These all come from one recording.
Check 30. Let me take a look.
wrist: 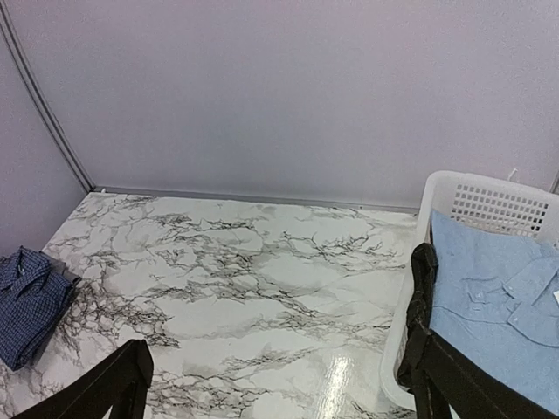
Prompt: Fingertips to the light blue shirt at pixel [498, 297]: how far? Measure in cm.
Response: 34.6

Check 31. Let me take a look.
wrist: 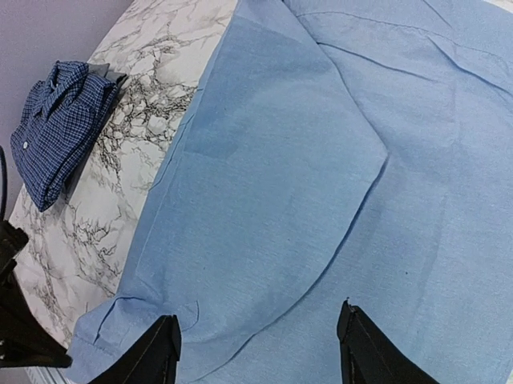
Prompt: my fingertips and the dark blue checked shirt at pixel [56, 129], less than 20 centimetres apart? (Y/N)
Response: N.

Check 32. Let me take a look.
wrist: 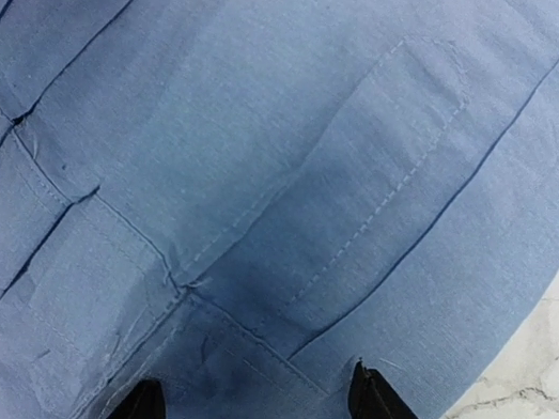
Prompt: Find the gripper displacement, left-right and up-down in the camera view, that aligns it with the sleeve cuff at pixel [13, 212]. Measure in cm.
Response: left 8.8 / up 3.6

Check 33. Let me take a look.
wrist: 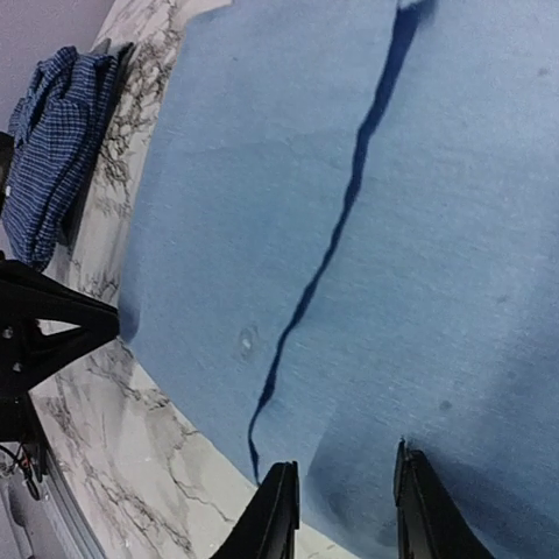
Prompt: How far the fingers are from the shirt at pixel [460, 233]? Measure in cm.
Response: 7.6

